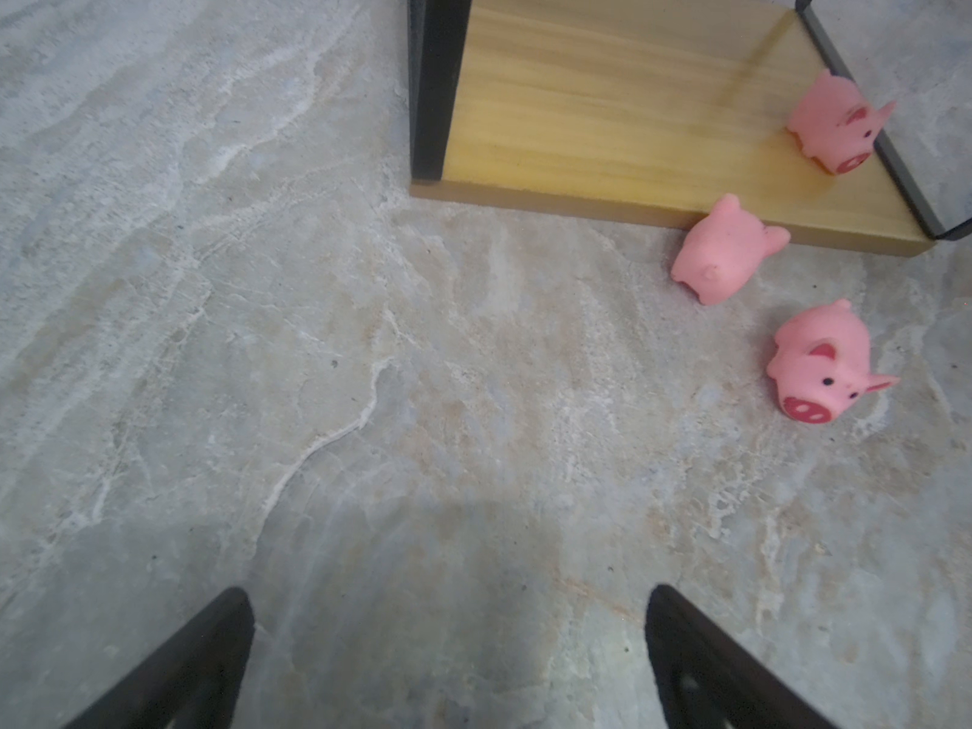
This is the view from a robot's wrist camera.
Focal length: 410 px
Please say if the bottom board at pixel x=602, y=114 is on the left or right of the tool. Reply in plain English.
Relative to the gripper, the bottom board at pixel x=602, y=114 is on the right.
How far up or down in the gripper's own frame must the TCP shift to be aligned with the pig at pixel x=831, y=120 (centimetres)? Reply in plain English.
The up/down offset of the pig at pixel x=831, y=120 from the tool axis, in the tool frame, is 10.2 centimetres up.
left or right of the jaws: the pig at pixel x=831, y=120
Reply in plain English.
The pig at pixel x=831, y=120 lies to the gripper's right.
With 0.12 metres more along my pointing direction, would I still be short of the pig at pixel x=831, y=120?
yes
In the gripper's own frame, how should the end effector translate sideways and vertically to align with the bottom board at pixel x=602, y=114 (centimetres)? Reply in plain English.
To line the gripper up with the bottom board at pixel x=602, y=114 in its own frame, it should move 8.2 centimetres to the right and 10.5 centimetres up.
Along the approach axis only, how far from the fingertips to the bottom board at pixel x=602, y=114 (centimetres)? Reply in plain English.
Counting only the direction the gripper points, the bottom board at pixel x=602, y=114 is ahead of the jaw tips by 18.2 centimetres.
